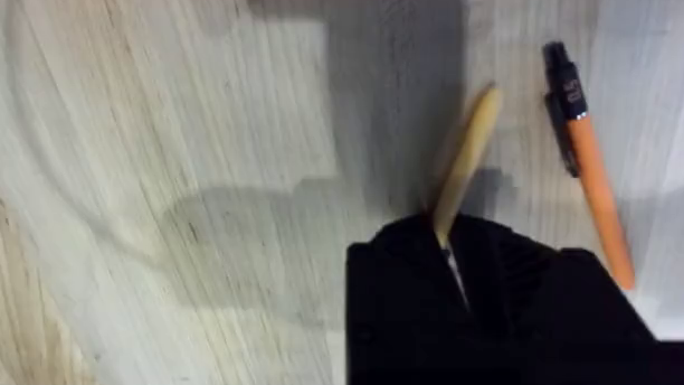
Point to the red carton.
not in frame

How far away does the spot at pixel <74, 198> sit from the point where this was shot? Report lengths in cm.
19.2

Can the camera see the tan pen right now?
yes

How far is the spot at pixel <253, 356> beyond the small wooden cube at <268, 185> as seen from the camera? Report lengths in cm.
not in frame

